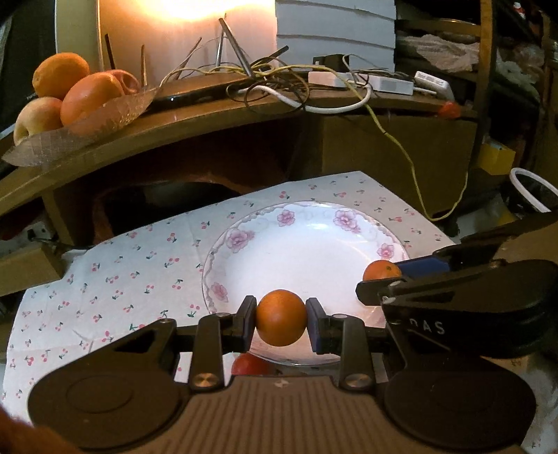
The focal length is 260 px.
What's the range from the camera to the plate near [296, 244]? 11 in.
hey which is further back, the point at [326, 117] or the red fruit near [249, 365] The point at [326, 117].
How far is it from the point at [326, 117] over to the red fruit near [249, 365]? 13 in.
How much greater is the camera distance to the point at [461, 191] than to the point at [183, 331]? 18 in.
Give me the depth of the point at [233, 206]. 14 in.
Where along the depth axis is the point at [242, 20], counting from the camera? 19 in.
